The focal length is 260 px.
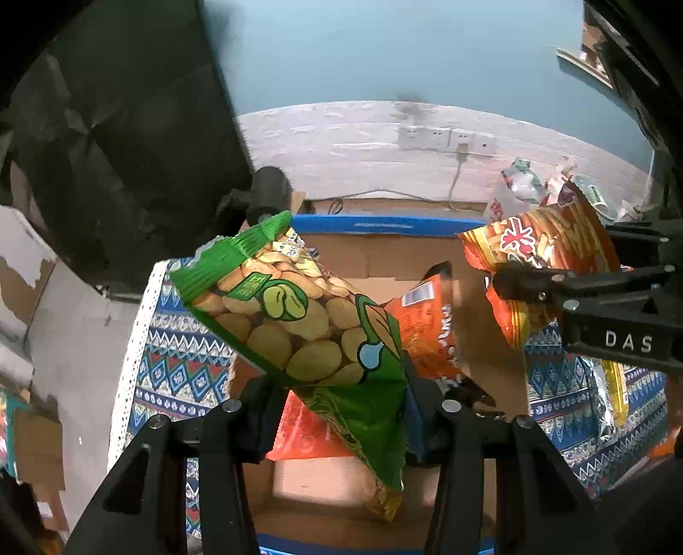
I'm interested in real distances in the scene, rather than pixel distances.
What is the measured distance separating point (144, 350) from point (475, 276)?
0.468 m

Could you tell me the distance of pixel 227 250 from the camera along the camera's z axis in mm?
84

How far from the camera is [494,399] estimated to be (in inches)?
7.67

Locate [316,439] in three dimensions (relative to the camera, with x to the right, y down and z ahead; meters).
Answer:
(-0.022, 0.140, 0.212)

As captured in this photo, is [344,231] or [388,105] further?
[388,105]

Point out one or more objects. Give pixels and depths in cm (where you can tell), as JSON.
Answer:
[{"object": "orange packet", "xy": [427, 324], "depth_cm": 23.2}, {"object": "blue band", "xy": [384, 224]}]

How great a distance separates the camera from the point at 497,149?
68.5 centimetres

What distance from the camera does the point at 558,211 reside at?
0.366 ft

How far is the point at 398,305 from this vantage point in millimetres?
251

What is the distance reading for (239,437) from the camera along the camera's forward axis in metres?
0.067

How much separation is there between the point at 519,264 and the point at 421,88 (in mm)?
732

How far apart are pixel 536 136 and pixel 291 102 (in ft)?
2.694

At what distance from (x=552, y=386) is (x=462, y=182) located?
802 millimetres

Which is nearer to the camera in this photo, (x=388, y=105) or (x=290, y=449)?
(x=290, y=449)

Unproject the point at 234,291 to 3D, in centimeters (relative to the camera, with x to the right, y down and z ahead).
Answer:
(-3.1, 0.1, 7.2)

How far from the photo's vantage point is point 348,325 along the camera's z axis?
87mm

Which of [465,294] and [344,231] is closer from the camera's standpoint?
[344,231]

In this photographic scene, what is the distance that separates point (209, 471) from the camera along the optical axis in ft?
0.153
